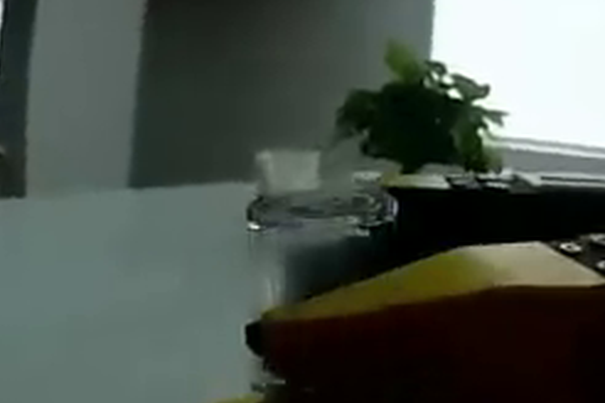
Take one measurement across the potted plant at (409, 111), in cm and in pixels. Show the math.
Physical size ≈ 28.9 cm
Edge pixels: (358, 89), (484, 144)
Size in pixels = sqrt((484 - 358)^2 + (144 - 89)^2) = 137 px
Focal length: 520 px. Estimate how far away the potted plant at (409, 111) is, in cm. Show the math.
Distance from the camera = focal length * physical size / size in pixels = 520 * 28.9 / 137 = 109.7 cm
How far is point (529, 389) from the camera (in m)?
0.071
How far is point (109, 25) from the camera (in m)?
2.716
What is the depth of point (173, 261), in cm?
67.9
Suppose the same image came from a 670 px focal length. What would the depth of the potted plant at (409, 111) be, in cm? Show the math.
Distance from the camera = focal length * physical size / size in pixels = 670 * 28.9 / 137 = 141.3 cm
